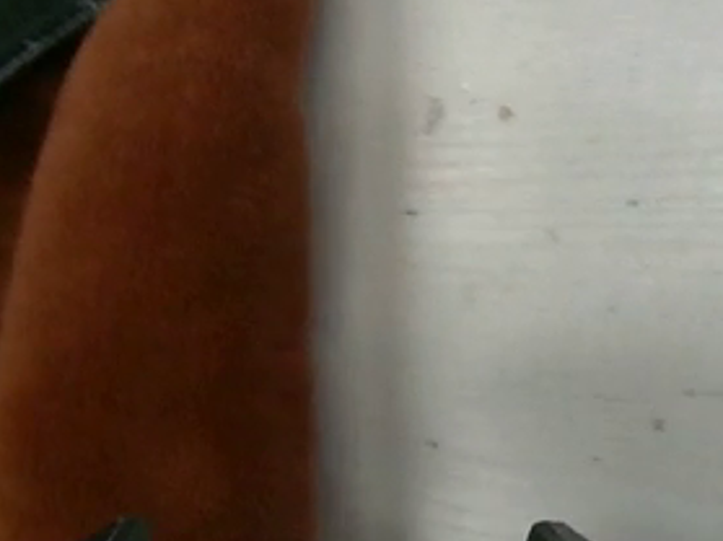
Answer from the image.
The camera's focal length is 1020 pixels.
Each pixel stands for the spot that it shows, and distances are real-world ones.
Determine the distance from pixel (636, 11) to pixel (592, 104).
around 1.8 cm
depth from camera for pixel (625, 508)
around 19.5 cm
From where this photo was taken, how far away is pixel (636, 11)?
around 20.0 cm
